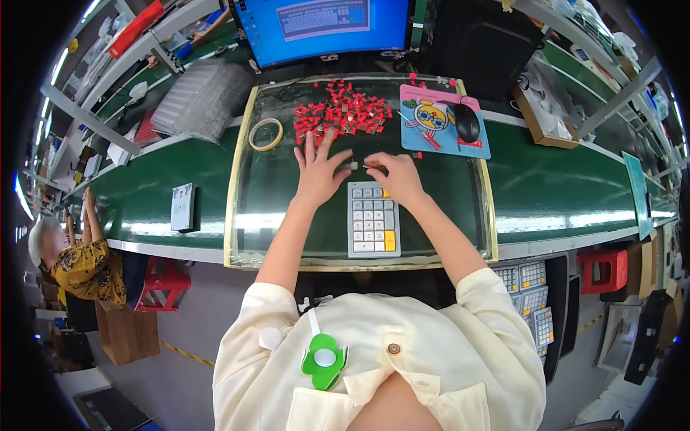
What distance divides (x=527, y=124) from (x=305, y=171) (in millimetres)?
745

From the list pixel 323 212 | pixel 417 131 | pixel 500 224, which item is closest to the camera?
pixel 417 131

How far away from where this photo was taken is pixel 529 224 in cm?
51.6

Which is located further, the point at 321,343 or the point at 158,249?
the point at 158,249

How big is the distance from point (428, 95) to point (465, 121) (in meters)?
0.116

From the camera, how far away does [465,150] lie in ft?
1.461

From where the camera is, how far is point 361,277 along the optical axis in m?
0.657

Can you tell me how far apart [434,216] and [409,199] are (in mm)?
53

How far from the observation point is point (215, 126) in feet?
1.823

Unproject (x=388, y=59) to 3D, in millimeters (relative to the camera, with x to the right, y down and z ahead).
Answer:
(110, -548, 619)

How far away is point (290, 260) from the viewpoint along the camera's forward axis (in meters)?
0.358

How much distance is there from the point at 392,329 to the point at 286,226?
23.3 cm

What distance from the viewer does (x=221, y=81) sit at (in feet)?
1.599

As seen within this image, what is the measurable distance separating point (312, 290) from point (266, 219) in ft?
0.719

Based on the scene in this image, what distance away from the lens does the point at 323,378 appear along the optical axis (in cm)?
19.1

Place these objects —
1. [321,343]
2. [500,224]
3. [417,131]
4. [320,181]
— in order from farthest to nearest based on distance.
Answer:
1. [500,224]
2. [417,131]
3. [320,181]
4. [321,343]

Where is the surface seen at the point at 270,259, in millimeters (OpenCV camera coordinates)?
(-143, 68, 345)

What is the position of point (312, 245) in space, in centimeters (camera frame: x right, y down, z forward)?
(-18.6, 11.1, 91.1)

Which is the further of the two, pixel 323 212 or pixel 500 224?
pixel 323 212

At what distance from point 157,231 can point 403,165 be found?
31.98 inches

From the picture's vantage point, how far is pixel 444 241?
0.362 metres

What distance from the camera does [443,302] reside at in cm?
48.9
